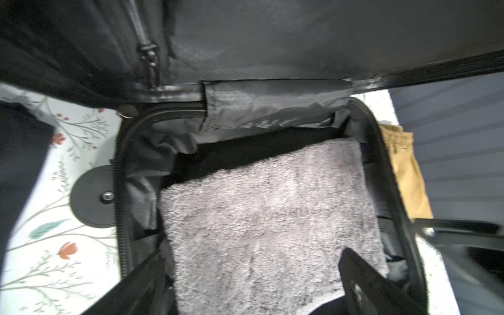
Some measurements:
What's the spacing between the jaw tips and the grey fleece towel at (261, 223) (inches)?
about 4.9 in
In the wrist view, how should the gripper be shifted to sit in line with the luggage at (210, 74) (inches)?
1.3 in left, 3.1 in up
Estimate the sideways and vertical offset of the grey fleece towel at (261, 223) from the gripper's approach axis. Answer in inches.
0.5 in right, 3.0 in down
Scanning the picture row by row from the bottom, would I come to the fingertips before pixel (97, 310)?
no
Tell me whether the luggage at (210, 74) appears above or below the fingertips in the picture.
above
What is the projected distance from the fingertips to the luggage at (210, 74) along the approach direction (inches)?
about 4.2 in
